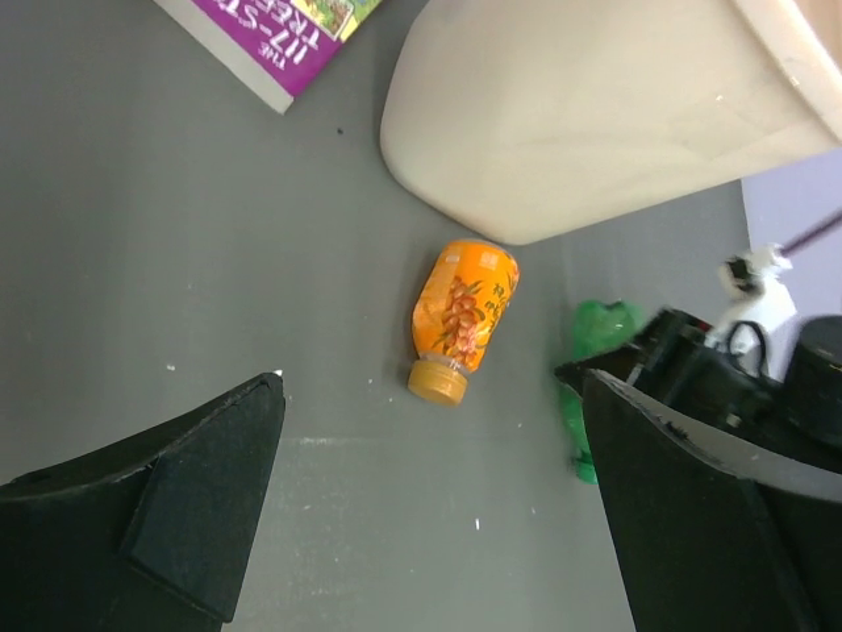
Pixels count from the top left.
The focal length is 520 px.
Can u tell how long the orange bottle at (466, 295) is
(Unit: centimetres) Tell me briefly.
12.0 centimeters.
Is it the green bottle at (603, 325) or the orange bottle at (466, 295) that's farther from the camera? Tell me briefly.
The green bottle, by depth.
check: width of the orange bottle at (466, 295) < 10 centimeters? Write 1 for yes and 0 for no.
1
